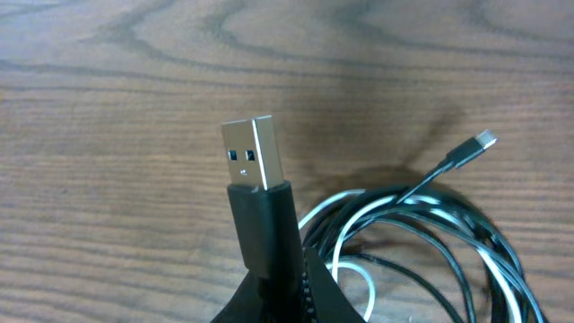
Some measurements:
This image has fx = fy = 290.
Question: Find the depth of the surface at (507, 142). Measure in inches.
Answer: About 7.8 inches.

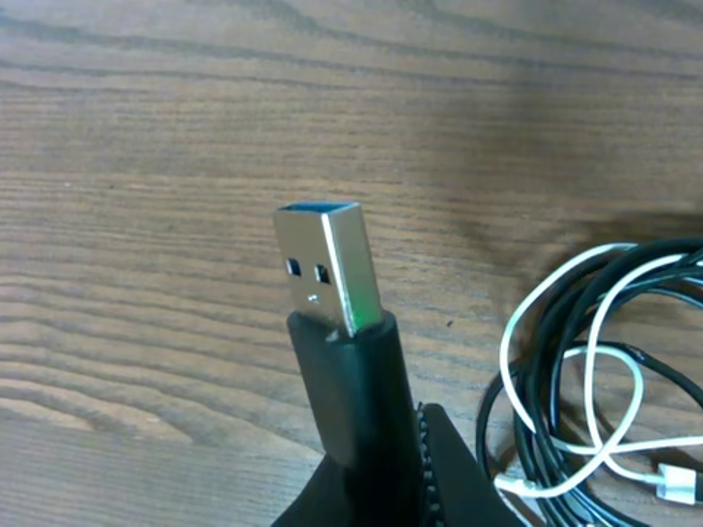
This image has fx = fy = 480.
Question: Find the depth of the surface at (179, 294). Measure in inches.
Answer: About 10.5 inches.

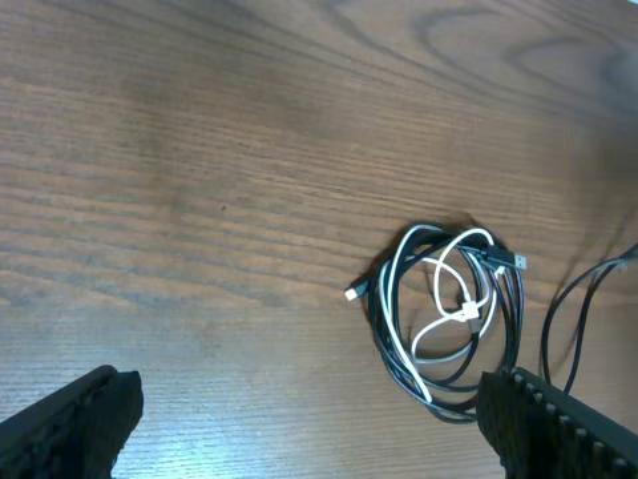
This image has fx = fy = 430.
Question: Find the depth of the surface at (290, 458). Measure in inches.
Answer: About 12.7 inches.

